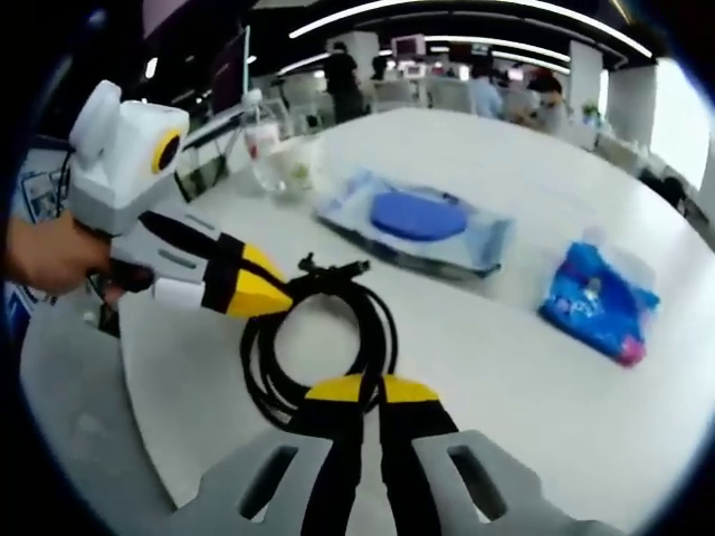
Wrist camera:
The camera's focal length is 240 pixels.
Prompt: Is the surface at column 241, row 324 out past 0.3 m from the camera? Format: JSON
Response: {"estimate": false}

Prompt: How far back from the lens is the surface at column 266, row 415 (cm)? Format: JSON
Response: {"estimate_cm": 12.5}

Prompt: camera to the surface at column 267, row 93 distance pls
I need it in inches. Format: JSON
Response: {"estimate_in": 148.3}

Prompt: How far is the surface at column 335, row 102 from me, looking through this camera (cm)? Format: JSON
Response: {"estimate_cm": 258.7}

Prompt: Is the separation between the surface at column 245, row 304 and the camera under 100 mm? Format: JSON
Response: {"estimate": false}

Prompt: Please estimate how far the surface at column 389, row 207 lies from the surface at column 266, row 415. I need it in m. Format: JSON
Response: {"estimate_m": 0.228}

